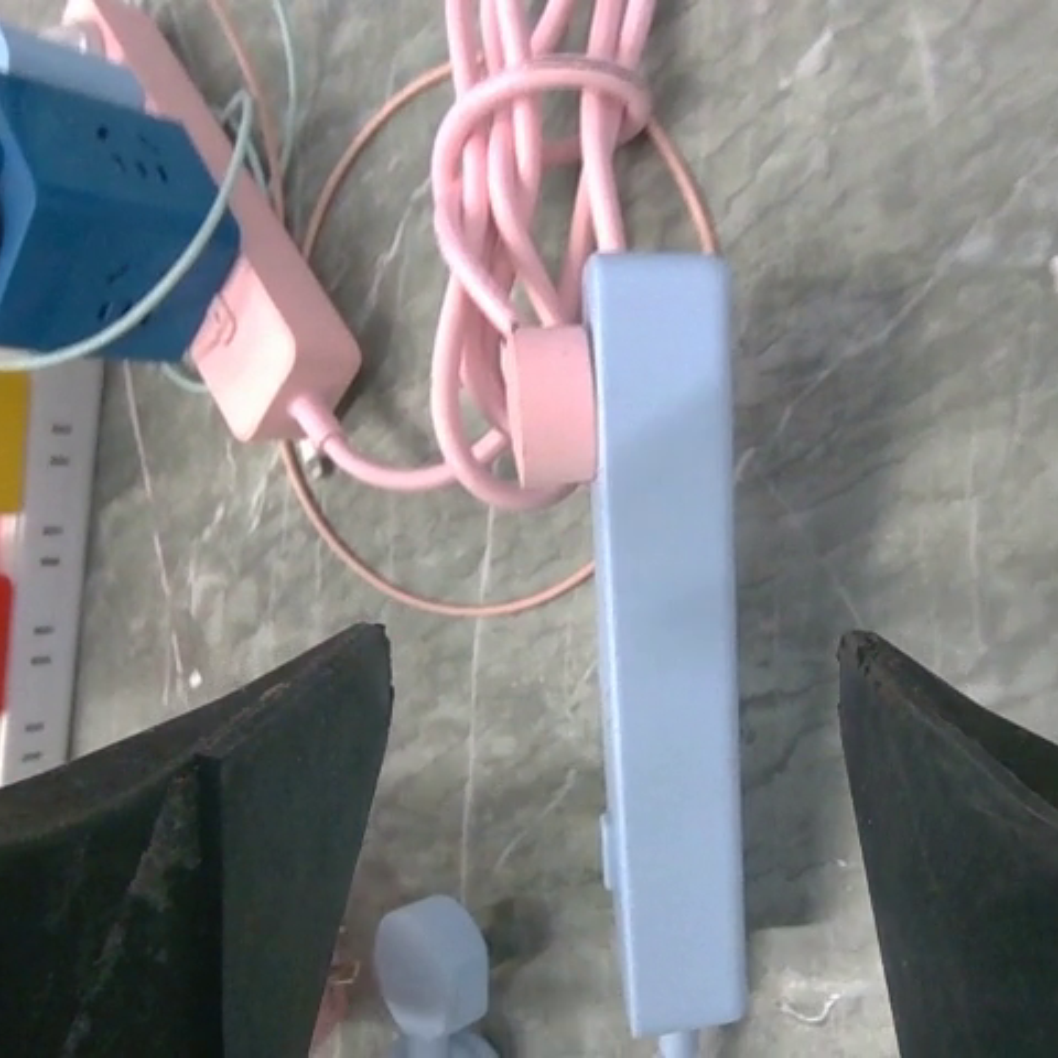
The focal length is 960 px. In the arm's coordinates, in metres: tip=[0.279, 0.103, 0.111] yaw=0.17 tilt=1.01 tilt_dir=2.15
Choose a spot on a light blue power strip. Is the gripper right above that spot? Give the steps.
Light blue power strip: at (660, 298)
Going straight down, the gripper lands at: (848, 607)
Offset right in the image ≈ -0.011 m
Offset up in the image ≈ 0.063 m
Image right, in the arm's axes = (cos(yaw), sin(yaw)) = (cos(0.17), sin(0.17)) = (0.986, 0.169)
Image up, in the arm's axes = (-sin(yaw), cos(yaw)) = (-0.169, 0.986)
Move = offset right × image right + offset up × image up = -0.011 × (0.986, 0.169) + 0.063 × (-0.169, 0.986) = (-0.021, 0.060) m
Target = tip + move = (0.279, 0.103) + (-0.021, 0.060) = (0.258, 0.163) m
Length of the move = √((-0.021)² + 0.060²) = 0.064 m
Lined up (within 0.02 m)? 0.064 ≥ 0.02, so no
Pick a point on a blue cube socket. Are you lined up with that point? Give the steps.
Blue cube socket: at (95, 175)
Going straight down, the gripper lands at: (848, 607)
Offset right in the image ≈ -0.187 m
Offset up in the image ≈ 0.118 m
Image right, in the arm's axes = (cos(yaw), sin(yaw)) = (cos(0.17), sin(0.17)) = (0.986, 0.169)
Image up, in the arm's axes = (-sin(yaw), cos(yaw)) = (-0.169, 0.986)
Move = offset right × image right + offset up × image up = -0.187 × (0.986, 0.169) + 0.118 × (-0.169, 0.986) = (-0.204, 0.085) m
Target = tip + move = (0.279, 0.103) + (-0.204, 0.085) = (0.075, 0.188) m
Length of the move = √((-0.204)² + 0.085²) = 0.221 m
Lined up (within 0.02 m)? 0.221 ≥ 0.02, so no
